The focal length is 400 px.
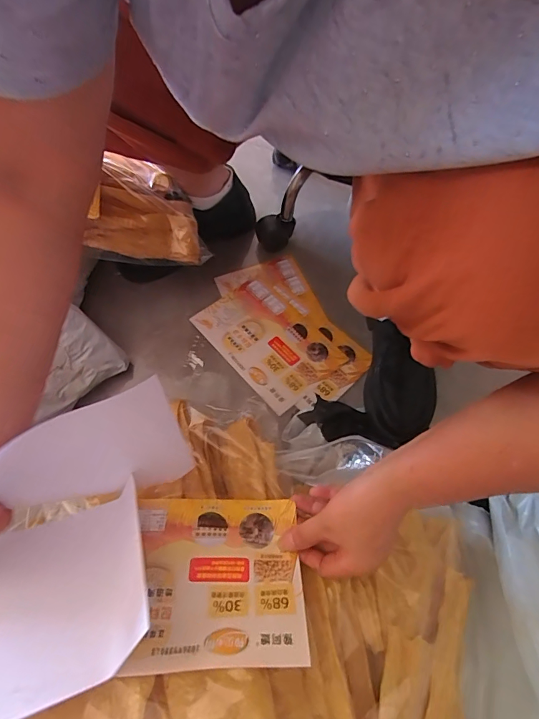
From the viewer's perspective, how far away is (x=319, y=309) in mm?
633

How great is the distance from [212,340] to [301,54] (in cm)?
43.1

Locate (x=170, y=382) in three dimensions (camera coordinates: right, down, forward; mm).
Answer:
(-141, 32, 569)

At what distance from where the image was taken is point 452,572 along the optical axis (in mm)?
405

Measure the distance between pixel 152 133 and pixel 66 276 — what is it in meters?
0.257

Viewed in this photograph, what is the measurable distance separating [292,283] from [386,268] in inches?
15.98

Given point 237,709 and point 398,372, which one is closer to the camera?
point 237,709

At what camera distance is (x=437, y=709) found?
357mm

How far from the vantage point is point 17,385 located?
1.036ft

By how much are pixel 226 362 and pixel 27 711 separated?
0.406 m

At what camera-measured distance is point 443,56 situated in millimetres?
164

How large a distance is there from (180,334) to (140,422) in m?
0.292

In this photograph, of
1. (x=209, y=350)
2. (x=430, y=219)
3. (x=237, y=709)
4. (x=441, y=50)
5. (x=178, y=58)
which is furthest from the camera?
(x=209, y=350)

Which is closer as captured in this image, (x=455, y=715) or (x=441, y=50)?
(x=441, y=50)

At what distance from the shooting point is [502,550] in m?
0.416

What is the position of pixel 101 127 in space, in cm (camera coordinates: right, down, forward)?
(-11.6, -16.1, 27.7)

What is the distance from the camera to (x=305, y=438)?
1.649 feet

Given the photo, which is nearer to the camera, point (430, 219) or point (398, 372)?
point (430, 219)

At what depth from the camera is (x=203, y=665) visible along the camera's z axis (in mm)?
301

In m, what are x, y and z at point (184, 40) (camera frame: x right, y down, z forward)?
(-0.047, -0.178, 0.222)

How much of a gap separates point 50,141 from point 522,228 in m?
0.275

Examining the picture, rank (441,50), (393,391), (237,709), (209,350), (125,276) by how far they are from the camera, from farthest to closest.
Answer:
1. (125,276)
2. (209,350)
3. (393,391)
4. (237,709)
5. (441,50)

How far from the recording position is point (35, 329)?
310mm
